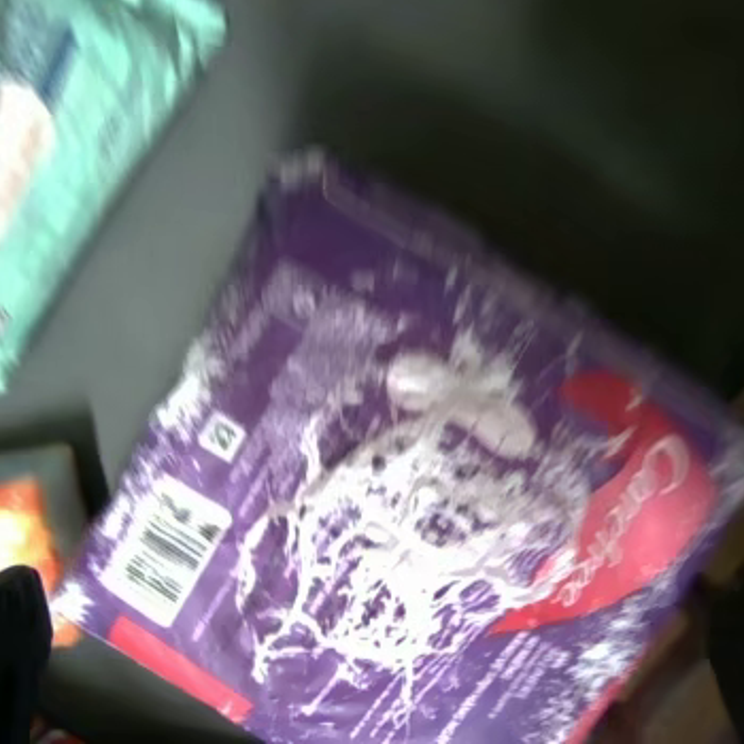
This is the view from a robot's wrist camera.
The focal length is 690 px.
gripper close to the printed black barcode @ (179, 523): should it move right or left to back off?
=> Right
fingertips short of the printed black barcode @ (179, 523) after moving the gripper 1 inch forward?
=> Yes
